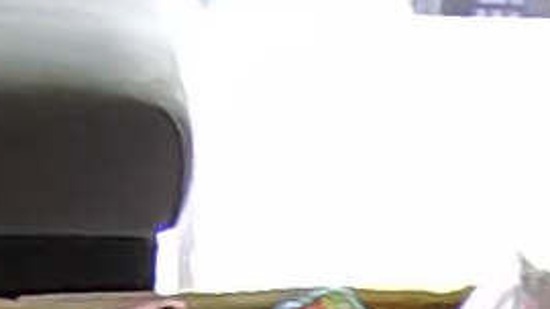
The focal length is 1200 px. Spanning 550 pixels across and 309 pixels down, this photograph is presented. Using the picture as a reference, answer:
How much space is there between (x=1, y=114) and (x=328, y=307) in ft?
1.886

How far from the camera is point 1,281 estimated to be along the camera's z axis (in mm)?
1378

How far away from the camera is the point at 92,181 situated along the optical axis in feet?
4.273

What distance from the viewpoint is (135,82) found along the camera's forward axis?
129.2cm

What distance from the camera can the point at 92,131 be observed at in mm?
1282

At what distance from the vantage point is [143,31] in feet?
4.471

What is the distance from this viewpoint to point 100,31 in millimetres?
1343

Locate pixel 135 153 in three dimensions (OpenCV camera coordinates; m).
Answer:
(-0.148, -0.001, 1.296)

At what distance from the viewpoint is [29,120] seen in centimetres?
126.3

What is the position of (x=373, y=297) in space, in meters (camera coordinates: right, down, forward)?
(0.080, 0.116, 0.962)

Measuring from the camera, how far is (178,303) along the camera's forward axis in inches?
36.87

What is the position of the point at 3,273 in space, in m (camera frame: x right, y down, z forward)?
(-0.305, 0.135, 1.371)

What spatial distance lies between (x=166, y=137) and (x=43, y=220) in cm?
16.7

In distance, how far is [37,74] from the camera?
1.261 meters
